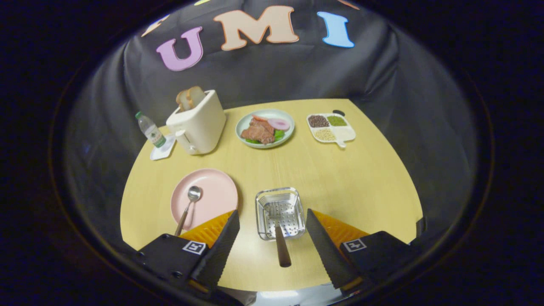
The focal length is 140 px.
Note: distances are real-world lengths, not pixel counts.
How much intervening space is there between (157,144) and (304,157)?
22.79 inches

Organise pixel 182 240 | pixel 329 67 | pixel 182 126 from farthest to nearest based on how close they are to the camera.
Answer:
pixel 329 67 → pixel 182 126 → pixel 182 240

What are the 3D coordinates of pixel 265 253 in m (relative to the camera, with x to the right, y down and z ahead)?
(-0.021, 0.237, 0.237)

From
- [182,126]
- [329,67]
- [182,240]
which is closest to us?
[182,240]

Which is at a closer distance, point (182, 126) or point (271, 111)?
point (182, 126)

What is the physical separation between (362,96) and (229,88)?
2.476ft

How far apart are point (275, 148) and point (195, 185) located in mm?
278

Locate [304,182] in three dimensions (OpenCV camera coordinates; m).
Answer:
(0.076, 0.070, 0.351)

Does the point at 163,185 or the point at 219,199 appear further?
the point at 163,185

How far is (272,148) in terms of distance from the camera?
1.437 ft

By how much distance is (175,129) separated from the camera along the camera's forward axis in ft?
1.06

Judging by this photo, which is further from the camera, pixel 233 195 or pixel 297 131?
pixel 297 131

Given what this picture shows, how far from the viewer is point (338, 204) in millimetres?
299

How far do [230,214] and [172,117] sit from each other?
395 millimetres

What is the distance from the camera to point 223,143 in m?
0.47

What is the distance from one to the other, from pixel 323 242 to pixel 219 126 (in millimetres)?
504

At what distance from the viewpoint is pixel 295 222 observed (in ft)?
0.91

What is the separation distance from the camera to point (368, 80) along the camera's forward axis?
510mm

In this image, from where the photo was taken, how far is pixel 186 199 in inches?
12.73

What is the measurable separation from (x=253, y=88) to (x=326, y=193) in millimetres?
637

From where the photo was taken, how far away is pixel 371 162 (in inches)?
14.50

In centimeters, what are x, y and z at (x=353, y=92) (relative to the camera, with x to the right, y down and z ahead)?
(44.4, -43.0, 61.1)

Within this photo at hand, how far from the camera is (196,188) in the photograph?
340mm
